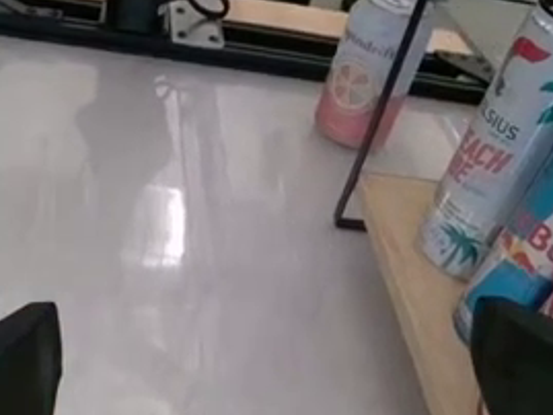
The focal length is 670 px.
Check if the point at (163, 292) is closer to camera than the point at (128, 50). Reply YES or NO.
YES

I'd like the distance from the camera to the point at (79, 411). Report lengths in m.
0.318

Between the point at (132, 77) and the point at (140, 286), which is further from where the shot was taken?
point at (132, 77)

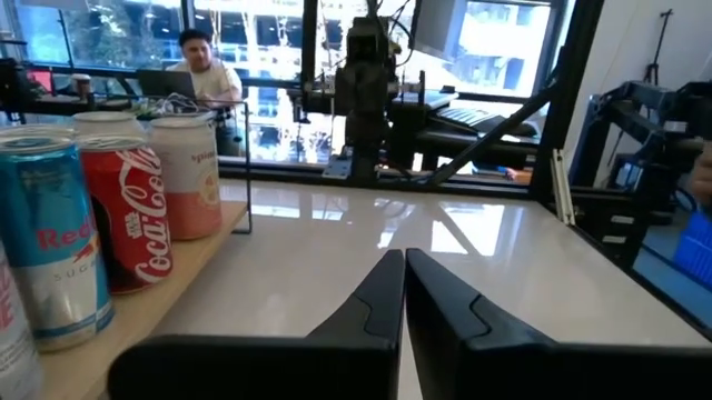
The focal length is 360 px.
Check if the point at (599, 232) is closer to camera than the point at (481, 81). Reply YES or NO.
YES

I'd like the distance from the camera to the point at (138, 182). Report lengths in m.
0.264

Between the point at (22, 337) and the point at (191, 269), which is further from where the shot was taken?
point at (191, 269)

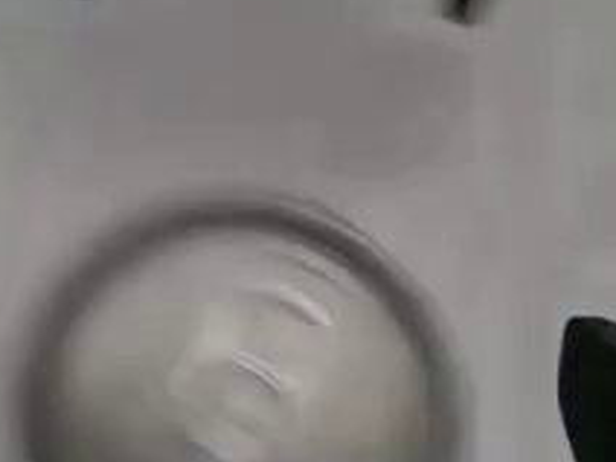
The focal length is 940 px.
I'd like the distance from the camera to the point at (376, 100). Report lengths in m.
0.251

